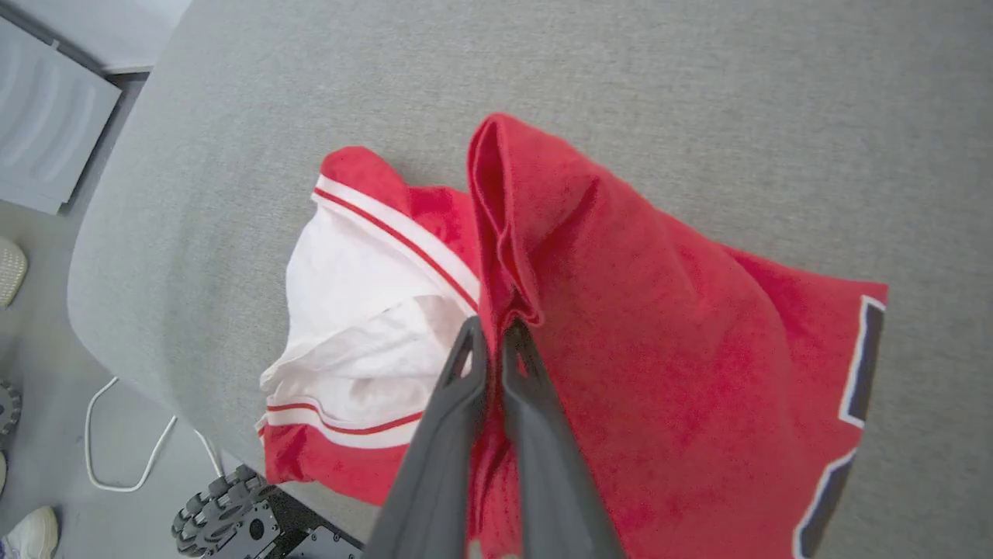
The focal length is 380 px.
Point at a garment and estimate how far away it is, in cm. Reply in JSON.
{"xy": [708, 344], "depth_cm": 13.5}
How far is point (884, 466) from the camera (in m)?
0.140
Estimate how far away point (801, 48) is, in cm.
18.4
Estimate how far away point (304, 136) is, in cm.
27.7
